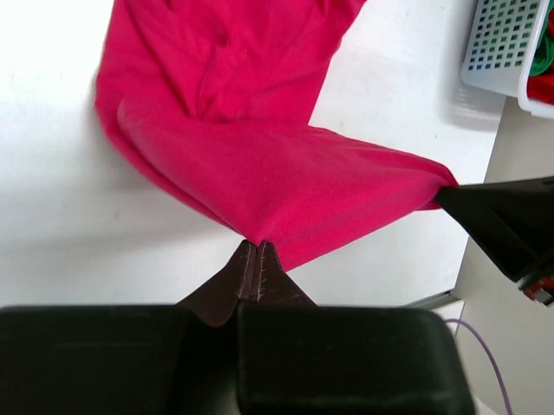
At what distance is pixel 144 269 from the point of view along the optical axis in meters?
0.318

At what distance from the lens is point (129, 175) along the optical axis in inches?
11.24

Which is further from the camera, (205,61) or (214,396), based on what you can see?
(205,61)

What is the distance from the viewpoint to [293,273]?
1.389 ft

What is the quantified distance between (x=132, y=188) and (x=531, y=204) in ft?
0.994

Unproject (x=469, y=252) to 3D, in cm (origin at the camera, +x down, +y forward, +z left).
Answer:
(8.6, 68.7, -40.6)

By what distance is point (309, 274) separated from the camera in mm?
440

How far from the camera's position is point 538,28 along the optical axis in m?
0.388

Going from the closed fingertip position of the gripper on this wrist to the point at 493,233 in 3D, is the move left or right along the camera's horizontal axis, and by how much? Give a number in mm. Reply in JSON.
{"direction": "right", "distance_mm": 171}

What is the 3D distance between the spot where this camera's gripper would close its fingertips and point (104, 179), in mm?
187

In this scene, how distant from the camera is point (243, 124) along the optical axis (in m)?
0.302

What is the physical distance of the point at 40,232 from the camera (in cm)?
26.4

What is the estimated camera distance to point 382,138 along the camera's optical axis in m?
0.439

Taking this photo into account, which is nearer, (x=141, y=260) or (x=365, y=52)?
(x=141, y=260)

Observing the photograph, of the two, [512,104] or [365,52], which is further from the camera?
[512,104]

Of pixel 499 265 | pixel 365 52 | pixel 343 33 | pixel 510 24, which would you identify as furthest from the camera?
pixel 510 24

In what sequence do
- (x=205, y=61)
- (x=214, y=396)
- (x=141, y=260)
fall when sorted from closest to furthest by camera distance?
(x=214, y=396) → (x=205, y=61) → (x=141, y=260)

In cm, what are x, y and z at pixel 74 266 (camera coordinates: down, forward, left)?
(4.7, 28.5, 16.6)

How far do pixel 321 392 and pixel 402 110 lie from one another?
47.7 cm

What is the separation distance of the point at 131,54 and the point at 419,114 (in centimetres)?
38.2

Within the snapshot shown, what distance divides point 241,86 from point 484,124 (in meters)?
0.482

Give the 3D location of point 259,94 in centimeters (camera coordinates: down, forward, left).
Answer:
(-11.0, 32.1, 1.1)

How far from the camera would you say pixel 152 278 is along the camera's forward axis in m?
0.325

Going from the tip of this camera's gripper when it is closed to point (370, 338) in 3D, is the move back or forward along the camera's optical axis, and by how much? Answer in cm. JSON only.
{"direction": "back", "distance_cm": 11.7}

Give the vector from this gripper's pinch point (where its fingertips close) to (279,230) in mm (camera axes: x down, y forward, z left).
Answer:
(-7, 11, -9)

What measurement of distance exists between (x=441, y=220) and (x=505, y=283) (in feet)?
0.678

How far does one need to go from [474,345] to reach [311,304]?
0.800 meters
